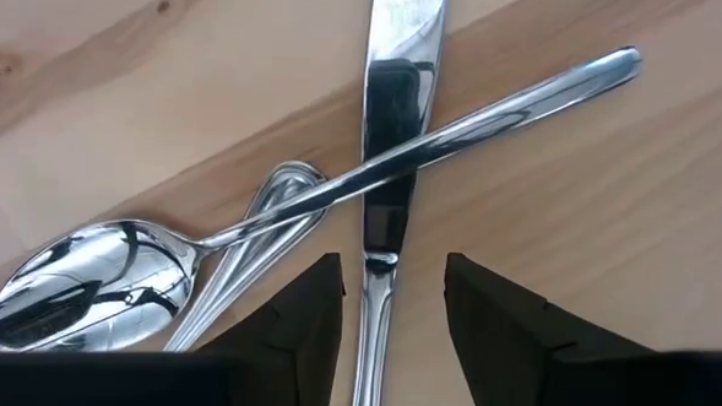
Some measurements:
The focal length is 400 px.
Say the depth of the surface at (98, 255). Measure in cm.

approx. 11.2 cm

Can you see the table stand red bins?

no

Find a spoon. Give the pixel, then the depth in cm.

(327, 187), 12.3 cm

